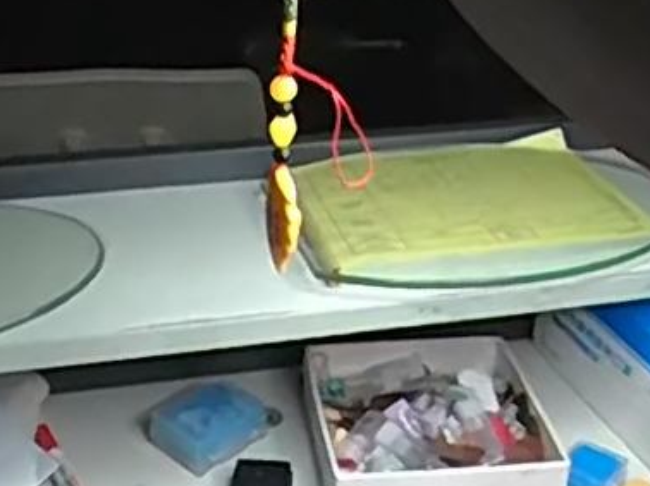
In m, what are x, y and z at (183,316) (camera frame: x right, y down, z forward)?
(-0.066, 0.034, 0.477)

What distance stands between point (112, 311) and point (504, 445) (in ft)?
0.794

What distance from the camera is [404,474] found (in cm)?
54.8

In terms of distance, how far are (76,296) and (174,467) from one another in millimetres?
147

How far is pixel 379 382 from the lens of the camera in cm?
63.3

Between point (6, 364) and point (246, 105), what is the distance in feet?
2.534

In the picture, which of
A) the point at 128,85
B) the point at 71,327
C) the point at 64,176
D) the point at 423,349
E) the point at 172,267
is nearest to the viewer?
the point at 71,327

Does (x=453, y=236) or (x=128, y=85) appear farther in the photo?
(x=128, y=85)

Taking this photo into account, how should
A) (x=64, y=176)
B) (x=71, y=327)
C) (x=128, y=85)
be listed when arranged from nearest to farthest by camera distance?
(x=71, y=327)
(x=64, y=176)
(x=128, y=85)

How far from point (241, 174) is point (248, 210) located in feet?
0.093

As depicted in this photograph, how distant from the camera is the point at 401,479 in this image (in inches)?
21.60

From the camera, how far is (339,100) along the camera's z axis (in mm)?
302

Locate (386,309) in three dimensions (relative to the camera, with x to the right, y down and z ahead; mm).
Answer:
(29, 32, 498)

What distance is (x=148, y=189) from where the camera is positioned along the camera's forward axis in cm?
58.8

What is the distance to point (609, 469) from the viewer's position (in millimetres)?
579

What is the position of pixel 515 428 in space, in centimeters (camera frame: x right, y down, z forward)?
(10.8, 10.6, 60.4)

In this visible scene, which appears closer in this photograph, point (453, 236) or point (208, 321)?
point (208, 321)

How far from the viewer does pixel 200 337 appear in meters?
0.476

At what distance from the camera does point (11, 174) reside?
0.581 meters

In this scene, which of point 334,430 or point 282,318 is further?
point 334,430

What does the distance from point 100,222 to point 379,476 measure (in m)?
0.200

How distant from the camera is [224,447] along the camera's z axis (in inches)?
23.58

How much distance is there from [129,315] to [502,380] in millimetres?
261
